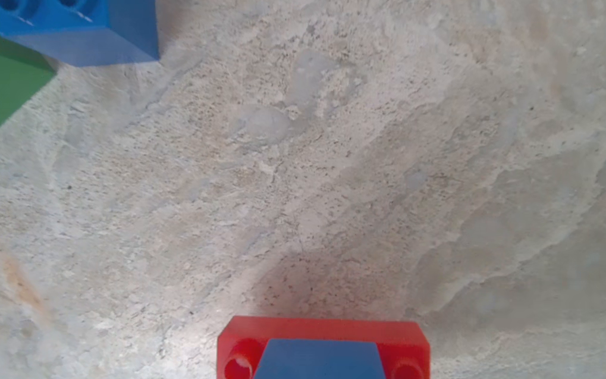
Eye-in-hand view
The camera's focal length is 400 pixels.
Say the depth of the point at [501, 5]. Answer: 5.7 inches
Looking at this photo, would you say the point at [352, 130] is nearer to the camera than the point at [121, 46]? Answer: no
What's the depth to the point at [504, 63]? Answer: 5.8 inches
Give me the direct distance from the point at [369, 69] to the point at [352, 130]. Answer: 0.9 inches
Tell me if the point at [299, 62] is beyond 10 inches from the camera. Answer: no
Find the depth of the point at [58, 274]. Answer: 6.2 inches
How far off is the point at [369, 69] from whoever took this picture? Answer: 5.8 inches
